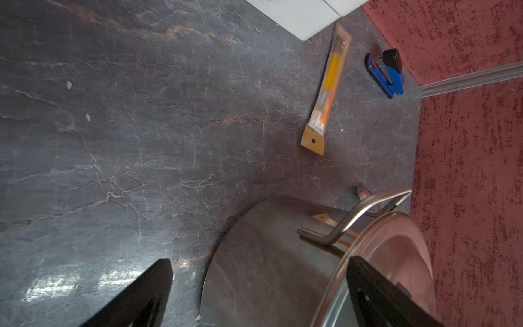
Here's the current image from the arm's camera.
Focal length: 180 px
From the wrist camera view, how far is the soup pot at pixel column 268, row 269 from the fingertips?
9.5 centimetres

